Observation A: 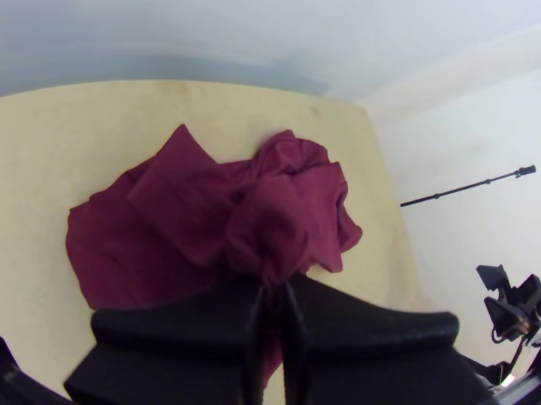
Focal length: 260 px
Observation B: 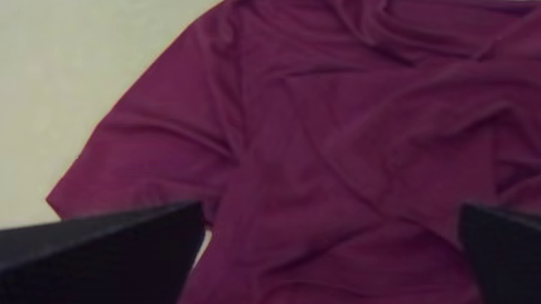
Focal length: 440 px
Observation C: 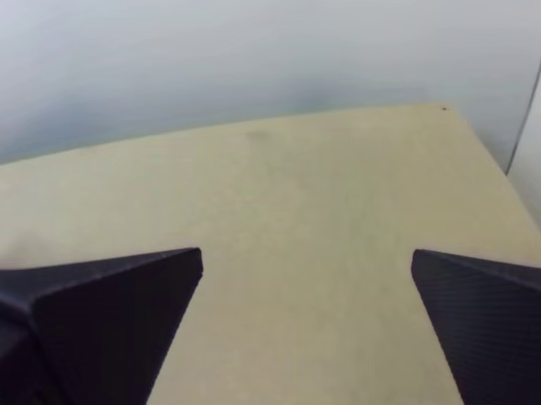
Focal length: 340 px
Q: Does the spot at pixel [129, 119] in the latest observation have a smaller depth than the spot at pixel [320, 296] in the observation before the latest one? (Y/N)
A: N.
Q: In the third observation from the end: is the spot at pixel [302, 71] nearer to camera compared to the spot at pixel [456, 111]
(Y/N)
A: Y.
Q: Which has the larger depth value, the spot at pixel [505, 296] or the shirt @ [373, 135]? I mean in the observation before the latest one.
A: shirt @ [373, 135]
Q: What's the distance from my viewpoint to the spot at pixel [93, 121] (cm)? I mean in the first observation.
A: 21.9
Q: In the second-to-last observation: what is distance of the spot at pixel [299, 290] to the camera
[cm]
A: 28.0
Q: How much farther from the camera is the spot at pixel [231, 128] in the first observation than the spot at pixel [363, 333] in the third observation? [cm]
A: 8.3
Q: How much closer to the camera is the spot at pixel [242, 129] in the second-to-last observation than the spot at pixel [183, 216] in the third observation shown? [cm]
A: 6.8
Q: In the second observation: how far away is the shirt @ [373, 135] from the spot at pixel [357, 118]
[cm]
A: 1.9
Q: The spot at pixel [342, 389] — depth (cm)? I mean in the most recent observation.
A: 23.8
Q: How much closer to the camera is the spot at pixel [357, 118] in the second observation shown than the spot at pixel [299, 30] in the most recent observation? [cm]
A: 21.0
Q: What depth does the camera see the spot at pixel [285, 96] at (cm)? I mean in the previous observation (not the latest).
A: 32.5
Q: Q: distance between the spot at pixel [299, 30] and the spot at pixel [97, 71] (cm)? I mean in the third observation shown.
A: 38.8
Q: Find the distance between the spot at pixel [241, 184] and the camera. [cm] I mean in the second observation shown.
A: 30.9
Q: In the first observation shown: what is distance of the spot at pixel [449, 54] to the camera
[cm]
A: 68.6
